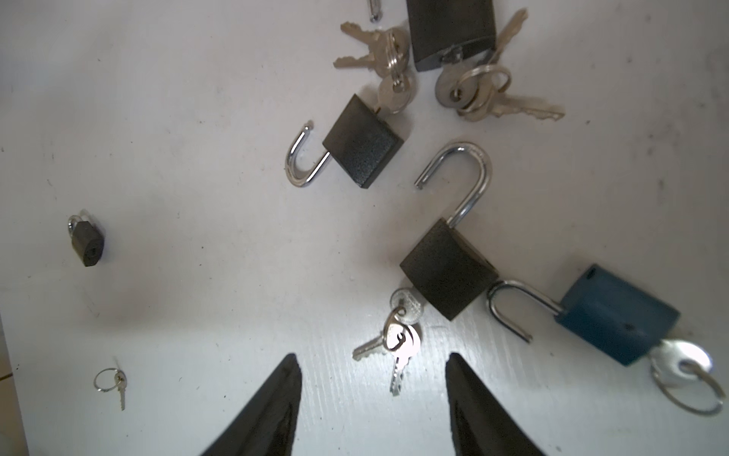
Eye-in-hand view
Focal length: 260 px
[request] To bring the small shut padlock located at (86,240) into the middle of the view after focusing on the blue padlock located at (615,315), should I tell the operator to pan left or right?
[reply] left
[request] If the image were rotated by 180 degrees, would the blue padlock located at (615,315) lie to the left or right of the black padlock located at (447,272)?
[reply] left
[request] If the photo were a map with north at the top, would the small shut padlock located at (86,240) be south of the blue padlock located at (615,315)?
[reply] no
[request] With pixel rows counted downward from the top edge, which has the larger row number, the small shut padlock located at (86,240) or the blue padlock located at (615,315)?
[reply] the blue padlock
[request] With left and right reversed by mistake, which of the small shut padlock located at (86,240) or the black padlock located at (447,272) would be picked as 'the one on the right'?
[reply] the small shut padlock
